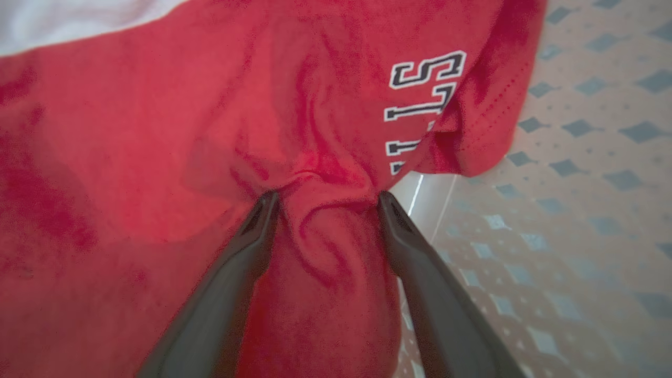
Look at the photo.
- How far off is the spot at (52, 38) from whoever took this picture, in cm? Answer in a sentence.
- From the viewpoint of this photo, the spot at (52, 38) is 9.1 cm away.
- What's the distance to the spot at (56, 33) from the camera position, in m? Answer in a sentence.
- The z-distance from the camera to the spot at (56, 33) is 0.091 m.
